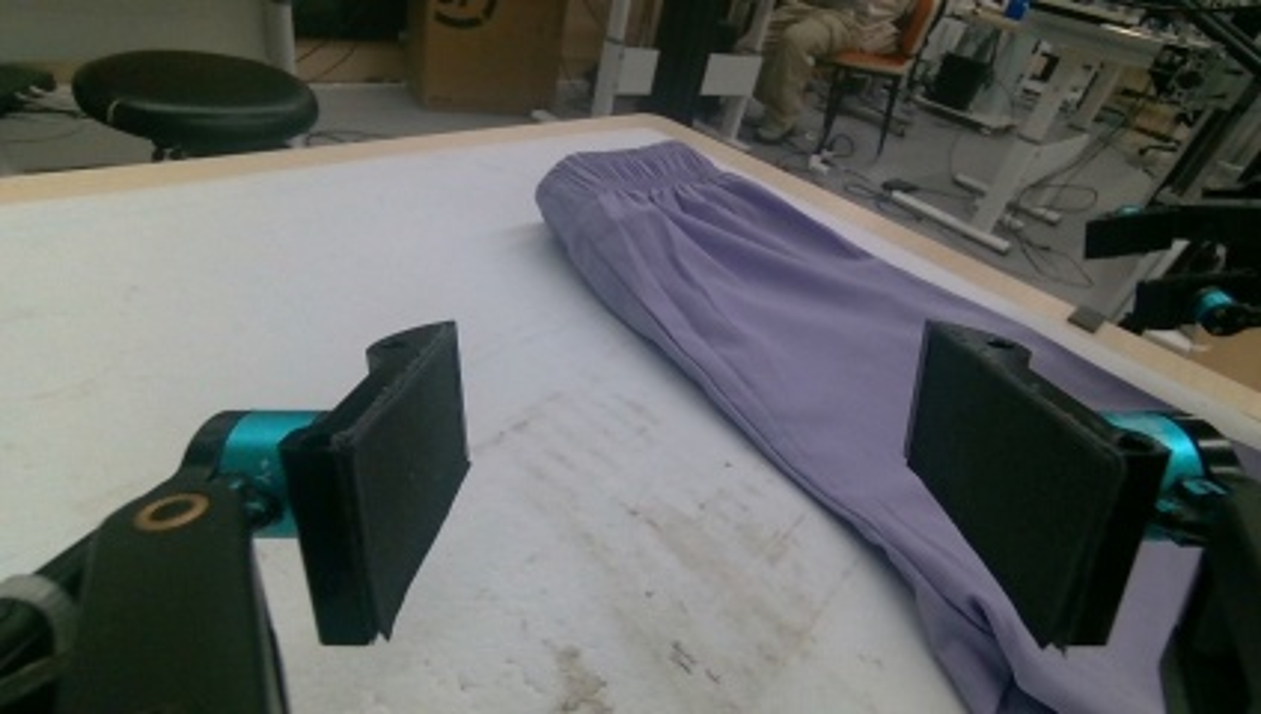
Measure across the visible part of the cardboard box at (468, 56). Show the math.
Real size ~ 55.1 cm
Edge pixels: (408, 56), (557, 56)
Size in the image = 557 - 408 = 149 px
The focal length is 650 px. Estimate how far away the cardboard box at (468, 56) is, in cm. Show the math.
Depth = focal length * real size / size in the image = 650 * 55.1 / 149 = 240.4 cm
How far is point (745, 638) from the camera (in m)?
0.19
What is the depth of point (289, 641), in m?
0.16
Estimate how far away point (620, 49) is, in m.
2.13
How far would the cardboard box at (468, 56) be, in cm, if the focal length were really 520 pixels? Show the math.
Depth = focal length * real size / size in the image = 520 * 55.1 / 149 = 192.3 cm
